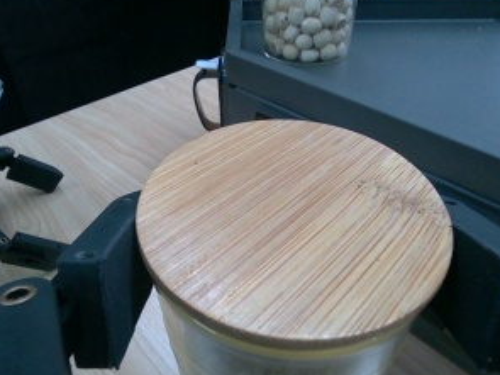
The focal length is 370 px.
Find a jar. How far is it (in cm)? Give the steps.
Location: (307, 14)
Edges: (263, 26), (351, 26)
Span in pixels = 351 - 263 = 88 px
True span ~ 5.3 cm
Depth = focal length * true span / span in pixels = 370 * 5.3 / 88 = 22.3 cm
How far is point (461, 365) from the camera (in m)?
0.185
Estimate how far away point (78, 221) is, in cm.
27.1
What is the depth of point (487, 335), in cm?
6.7
